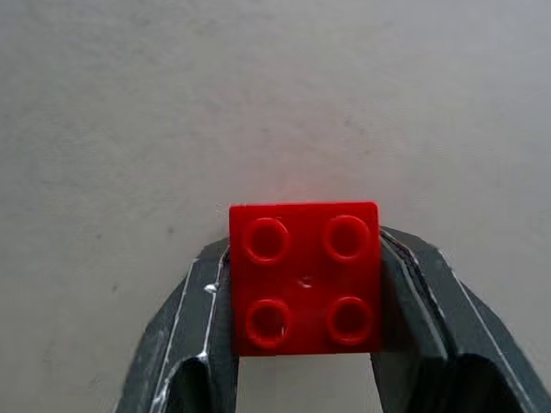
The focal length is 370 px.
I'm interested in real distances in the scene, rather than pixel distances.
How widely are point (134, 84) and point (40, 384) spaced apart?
3.46 inches

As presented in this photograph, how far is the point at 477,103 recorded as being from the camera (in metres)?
0.117

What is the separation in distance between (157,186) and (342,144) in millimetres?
55

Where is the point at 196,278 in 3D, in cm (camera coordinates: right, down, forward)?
(-1.6, 1.4, 7.3)

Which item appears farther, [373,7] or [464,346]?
[373,7]

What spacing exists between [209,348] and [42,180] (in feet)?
0.250

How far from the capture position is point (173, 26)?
4.27 inches

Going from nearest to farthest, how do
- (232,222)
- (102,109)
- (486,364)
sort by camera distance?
(486,364) < (232,222) < (102,109)

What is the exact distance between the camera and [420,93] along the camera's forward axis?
11.4 cm

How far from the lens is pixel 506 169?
117mm

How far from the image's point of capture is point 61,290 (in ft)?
0.333

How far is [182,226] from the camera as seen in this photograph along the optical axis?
0.344 ft

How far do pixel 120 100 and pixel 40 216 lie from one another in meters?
0.040

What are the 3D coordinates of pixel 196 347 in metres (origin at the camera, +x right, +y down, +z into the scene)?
(-0.013, 0.023, 0.060)

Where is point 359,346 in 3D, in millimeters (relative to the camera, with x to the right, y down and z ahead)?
(17, 29, 76)

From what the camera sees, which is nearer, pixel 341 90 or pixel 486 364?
pixel 486 364

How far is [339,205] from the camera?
7.8 centimetres

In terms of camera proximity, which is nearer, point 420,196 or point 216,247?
point 216,247

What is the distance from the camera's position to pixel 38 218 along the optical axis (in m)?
0.102

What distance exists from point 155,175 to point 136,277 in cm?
2.9

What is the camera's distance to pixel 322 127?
110mm

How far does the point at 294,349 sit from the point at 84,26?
0.349ft

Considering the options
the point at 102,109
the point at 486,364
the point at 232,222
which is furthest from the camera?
the point at 102,109
